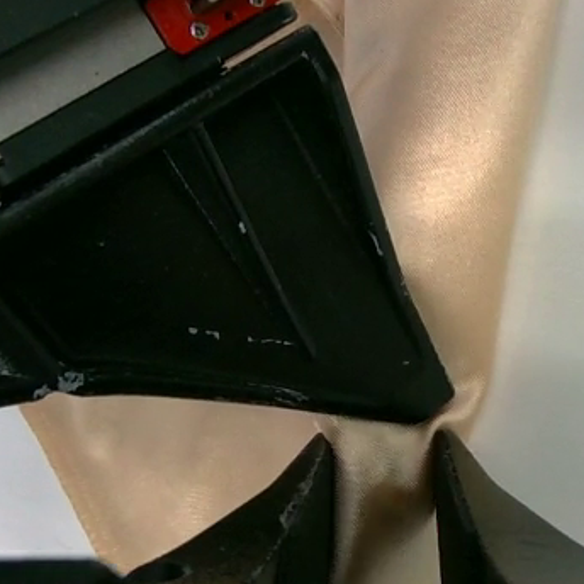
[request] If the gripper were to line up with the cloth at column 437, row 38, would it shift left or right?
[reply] right
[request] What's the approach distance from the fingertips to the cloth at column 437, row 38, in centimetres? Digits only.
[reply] 8.1
